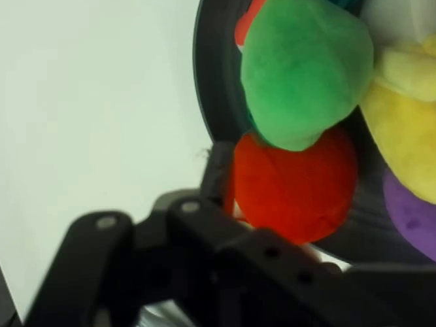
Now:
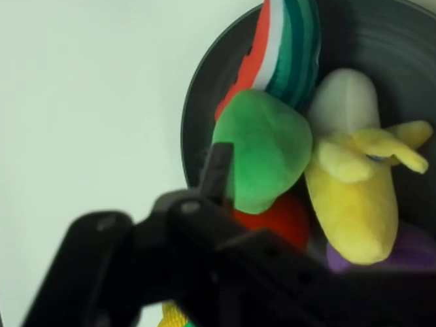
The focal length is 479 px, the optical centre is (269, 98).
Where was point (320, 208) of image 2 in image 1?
[384, 139]
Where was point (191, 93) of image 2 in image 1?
[202, 9]
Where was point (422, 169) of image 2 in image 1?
out of view
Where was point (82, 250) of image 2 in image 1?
on the gripper
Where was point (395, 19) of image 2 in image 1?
out of view
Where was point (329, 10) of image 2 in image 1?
out of view
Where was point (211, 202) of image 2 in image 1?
on the gripper
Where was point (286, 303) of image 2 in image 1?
on the gripper
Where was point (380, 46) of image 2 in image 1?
out of view
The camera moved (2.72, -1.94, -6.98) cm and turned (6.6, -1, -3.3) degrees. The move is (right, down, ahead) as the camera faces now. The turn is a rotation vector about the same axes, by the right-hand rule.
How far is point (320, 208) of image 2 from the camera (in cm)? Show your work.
In image 1: (384, 139)
Lens distortion: small
With the camera's turn undone = (384, 139) rotated by (-6.6, 1, 3.3) degrees = (391, 203)
Shift in x = 391 - 320 = 71 px
Pixels from centre = 391 - 269 = 122 px
Depth = (focal length * move right - pixels from centre * move ahead) / shift = (479 * 2.72 - 122 * (-6.98)) / 71 = (1302.88 - (-851.56)) / 71 = 2154.44 / 71 = 30.3 cm
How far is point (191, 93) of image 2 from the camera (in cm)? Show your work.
In image 1: (202, 9)
Lens distortion: small
With the camera's turn undone = (202, 9) rotated by (-6.6, 1, 3.3) degrees = (215, 62)
Shift in y = 62 - 93 = -31 px
Pixels from centre = 62 - 98 = -36 px
Depth = (focal length * move down - pixels from centre * move ahead) / shift = (479 * (-1.94) - (-36) * (-6.98)) / (-31) = (-929.26 - 251.28) / (-31) = -1180.54 / (-31) = 38.1 cm
